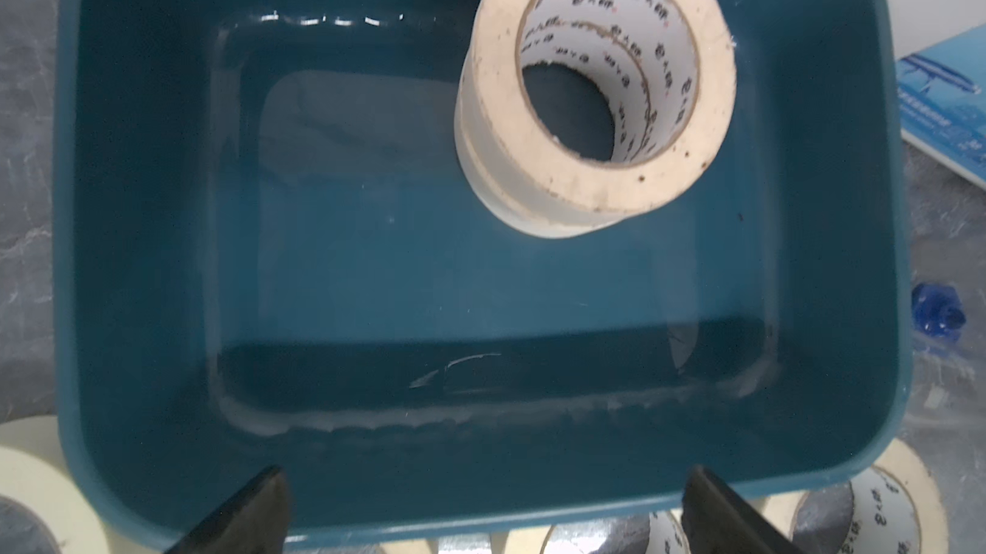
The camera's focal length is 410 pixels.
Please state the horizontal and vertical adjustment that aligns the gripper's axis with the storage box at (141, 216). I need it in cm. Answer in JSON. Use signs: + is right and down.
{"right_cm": -14.6, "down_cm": -2.5}

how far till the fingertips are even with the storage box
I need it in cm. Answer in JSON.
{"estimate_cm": 10.1}

